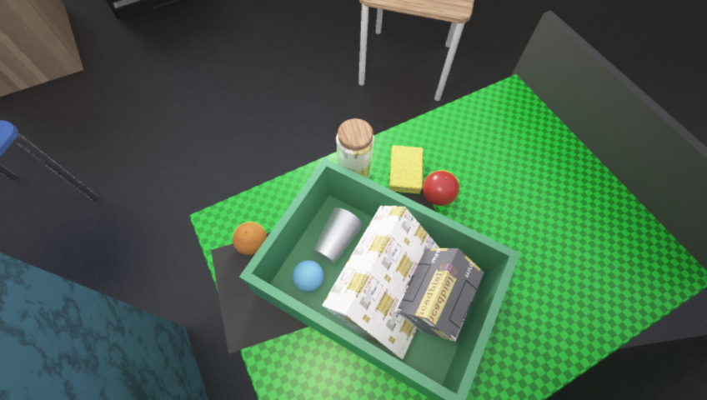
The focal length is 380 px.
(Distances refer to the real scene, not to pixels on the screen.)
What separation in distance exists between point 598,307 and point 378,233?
0.451m

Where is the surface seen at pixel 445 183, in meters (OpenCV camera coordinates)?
(0.182, -0.032, 0.745)

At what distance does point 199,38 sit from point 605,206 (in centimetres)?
199.6

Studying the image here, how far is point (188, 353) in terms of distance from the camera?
4.111 feet

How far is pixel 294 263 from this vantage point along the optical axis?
0.732 metres

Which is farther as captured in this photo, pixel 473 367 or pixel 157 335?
pixel 157 335

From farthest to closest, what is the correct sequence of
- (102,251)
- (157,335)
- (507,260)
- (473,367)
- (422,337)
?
1. (102,251)
2. (157,335)
3. (422,337)
4. (507,260)
5. (473,367)

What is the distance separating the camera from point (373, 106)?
180.8 centimetres

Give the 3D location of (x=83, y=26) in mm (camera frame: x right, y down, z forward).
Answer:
(-1444, -930, 2022)

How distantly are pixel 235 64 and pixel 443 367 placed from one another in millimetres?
1765

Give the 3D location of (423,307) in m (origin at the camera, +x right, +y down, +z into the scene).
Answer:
(0.104, 0.160, 0.563)

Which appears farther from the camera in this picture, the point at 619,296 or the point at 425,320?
the point at 619,296

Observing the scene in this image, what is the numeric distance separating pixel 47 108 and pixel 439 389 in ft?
6.892

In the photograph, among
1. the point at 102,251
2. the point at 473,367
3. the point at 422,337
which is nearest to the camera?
the point at 473,367

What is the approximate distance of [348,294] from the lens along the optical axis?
1.861 ft

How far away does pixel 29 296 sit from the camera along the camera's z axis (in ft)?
2.112

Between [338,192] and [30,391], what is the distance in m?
0.573

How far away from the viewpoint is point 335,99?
1.823 m

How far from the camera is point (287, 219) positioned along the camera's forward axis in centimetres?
64.7

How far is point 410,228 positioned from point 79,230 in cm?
146.5

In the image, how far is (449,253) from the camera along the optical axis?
596mm

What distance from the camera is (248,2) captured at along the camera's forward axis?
2.131m

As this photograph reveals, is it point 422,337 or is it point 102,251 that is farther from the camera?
point 102,251
